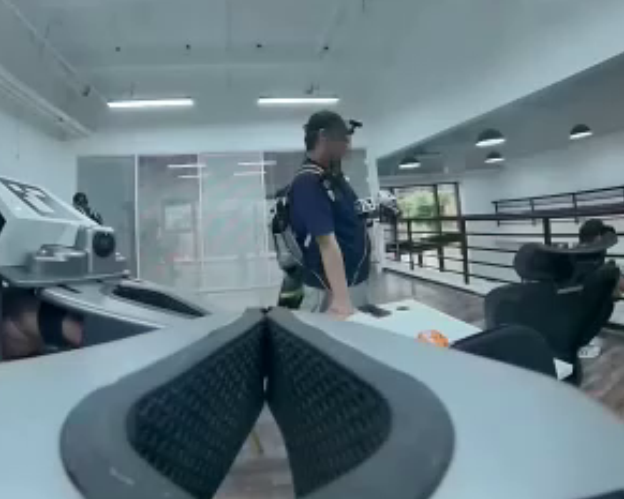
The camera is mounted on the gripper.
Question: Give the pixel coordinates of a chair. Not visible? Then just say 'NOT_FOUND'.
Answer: x=511, y=345

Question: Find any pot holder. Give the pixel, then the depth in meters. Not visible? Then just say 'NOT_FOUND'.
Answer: NOT_FOUND

